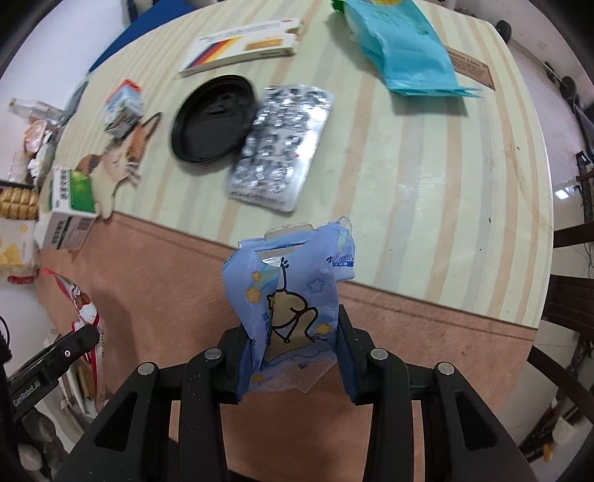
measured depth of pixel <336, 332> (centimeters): 10.0
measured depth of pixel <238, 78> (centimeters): 16.6
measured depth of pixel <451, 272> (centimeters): 13.8
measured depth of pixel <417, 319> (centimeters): 14.3
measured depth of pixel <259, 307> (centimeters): 8.8
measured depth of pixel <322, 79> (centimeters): 16.2
